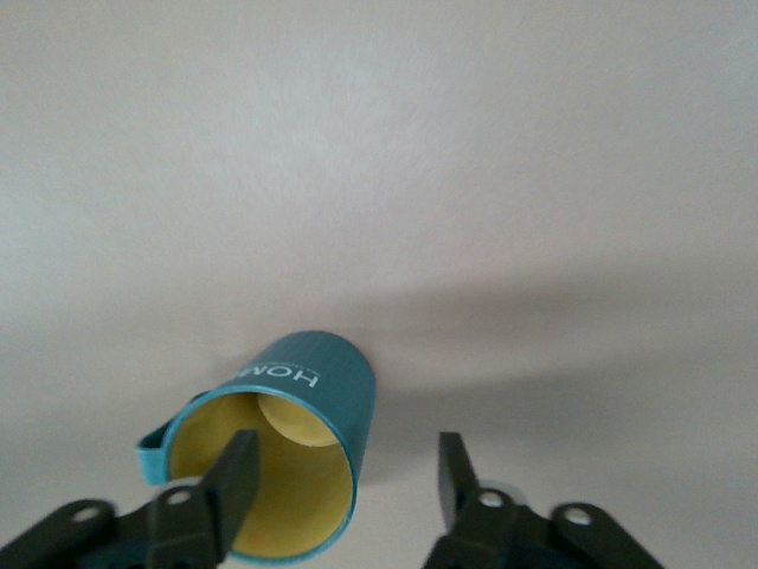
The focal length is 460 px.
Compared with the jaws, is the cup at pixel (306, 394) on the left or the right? Left.
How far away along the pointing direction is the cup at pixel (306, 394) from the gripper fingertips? Around 0.027 meters.
